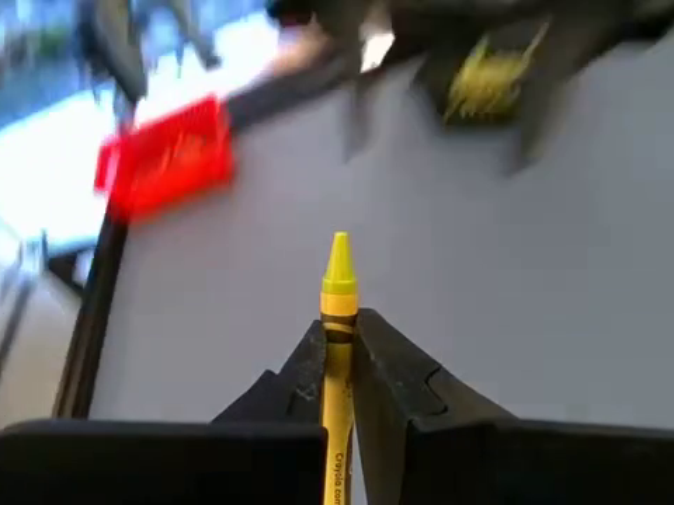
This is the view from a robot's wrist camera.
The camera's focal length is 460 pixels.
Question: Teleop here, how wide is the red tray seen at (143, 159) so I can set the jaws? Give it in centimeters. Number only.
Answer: 15

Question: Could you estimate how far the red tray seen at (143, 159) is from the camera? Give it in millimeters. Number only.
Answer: 547

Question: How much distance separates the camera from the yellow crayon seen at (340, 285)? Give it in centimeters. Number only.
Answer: 10

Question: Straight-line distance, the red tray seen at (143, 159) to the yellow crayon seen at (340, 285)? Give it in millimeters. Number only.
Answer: 497

